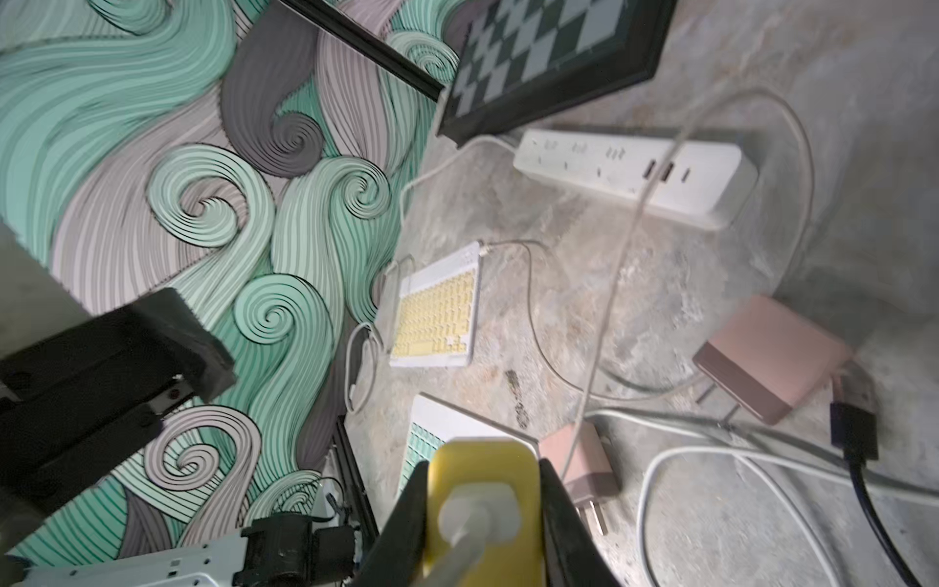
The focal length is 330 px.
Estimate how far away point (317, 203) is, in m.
0.680
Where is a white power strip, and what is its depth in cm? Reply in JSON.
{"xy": [585, 162], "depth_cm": 27.1}
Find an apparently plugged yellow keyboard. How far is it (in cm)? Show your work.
Location: (438, 294)
Endpoints: (430, 366), (439, 260)
Apparent size = √((439 − 430)² + (366 − 260)²) = 106 px
Real size ≈ 14.9 cm
Depth = focal length × real size ÷ apparent size = 330 × 14.9 ÷ 106 = 46.4 cm
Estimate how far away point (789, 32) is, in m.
0.194
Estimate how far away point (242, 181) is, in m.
0.609
